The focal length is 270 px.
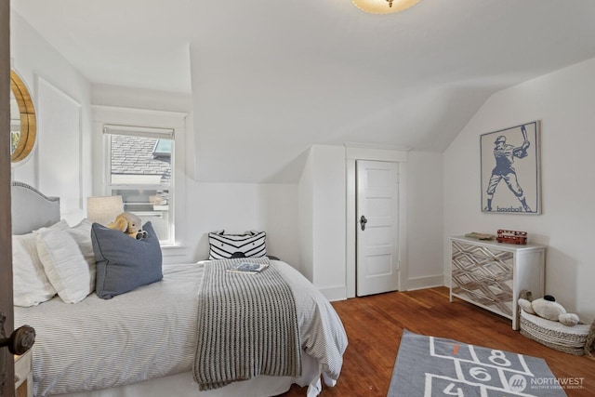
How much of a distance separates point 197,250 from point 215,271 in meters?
1.42

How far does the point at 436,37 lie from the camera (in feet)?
6.44

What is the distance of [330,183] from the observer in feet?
10.5

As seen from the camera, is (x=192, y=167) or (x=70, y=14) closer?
(x=70, y=14)

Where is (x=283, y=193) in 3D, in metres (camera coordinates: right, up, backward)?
(-0.20, 0.06, -3.68)

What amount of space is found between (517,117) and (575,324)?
1.99m

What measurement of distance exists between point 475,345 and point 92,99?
14.6 ft

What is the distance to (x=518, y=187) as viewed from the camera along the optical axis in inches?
112

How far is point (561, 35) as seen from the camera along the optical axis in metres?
2.02

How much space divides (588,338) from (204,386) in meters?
2.80

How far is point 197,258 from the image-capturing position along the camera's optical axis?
3.39 meters

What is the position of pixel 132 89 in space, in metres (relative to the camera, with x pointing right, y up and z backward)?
(-1.89, 1.25, -3.09)

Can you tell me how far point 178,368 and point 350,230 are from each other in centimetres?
231

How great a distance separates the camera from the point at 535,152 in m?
2.68

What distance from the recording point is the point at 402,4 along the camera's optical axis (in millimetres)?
1429

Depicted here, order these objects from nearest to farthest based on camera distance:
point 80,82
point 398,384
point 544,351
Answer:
1. point 398,384
2. point 544,351
3. point 80,82

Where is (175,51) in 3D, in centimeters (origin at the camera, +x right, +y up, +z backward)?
(-100, 121, -221)

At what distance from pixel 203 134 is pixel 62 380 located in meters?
2.14

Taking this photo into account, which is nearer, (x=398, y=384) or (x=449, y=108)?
(x=398, y=384)

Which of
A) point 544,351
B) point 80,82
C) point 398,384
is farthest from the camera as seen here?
point 80,82

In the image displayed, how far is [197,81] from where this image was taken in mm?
2281

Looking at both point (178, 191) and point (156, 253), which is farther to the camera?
point (178, 191)

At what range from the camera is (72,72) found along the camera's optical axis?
255cm
